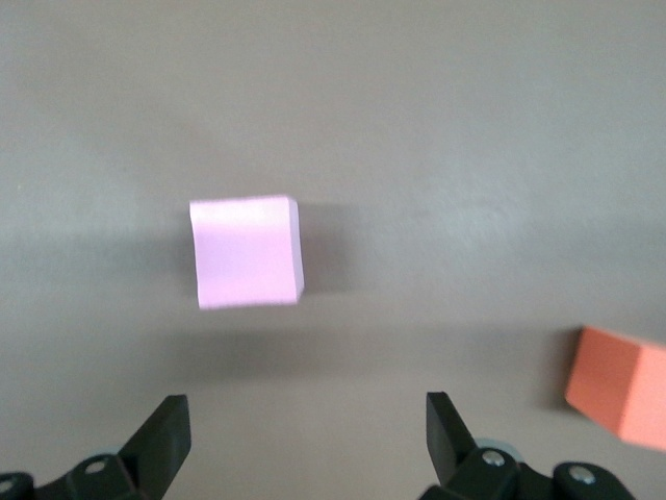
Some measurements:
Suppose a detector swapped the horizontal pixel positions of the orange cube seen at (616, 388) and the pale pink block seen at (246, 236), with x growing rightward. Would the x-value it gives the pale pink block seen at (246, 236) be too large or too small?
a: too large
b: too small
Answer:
a
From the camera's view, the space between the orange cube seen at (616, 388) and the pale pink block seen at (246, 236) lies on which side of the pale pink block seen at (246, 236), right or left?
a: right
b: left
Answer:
a
